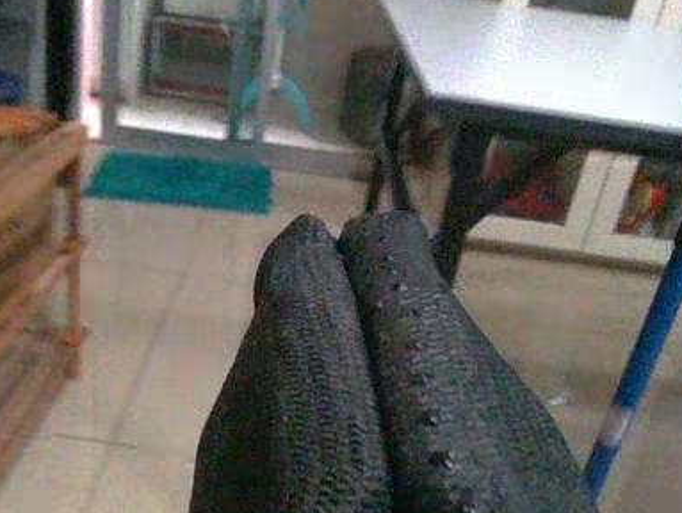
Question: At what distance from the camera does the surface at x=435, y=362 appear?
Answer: 68 mm

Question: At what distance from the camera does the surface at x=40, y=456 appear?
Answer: 1012 mm

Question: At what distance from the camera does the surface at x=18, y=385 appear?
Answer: 1098 mm

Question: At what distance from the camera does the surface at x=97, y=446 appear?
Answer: 1045 mm

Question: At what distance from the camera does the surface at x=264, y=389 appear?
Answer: 66 mm

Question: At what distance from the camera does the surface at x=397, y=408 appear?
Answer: 63 mm

